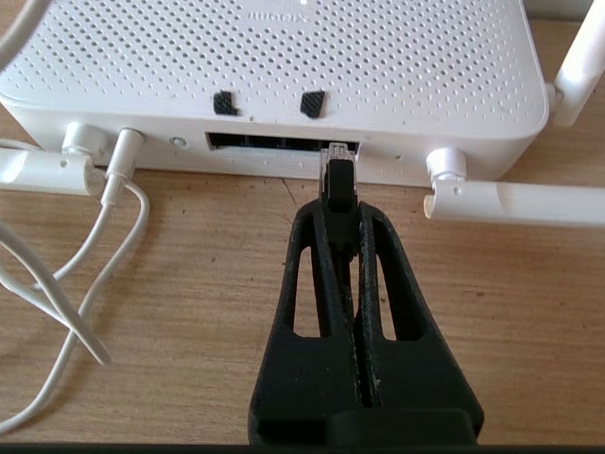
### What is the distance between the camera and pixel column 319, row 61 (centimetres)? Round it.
14 centimetres

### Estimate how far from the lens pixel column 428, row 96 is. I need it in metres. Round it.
0.14 metres

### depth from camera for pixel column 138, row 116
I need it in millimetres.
136 millimetres

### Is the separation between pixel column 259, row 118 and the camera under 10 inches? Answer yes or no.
yes

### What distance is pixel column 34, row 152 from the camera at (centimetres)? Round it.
14 centimetres

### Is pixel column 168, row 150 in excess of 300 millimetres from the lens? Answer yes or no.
no

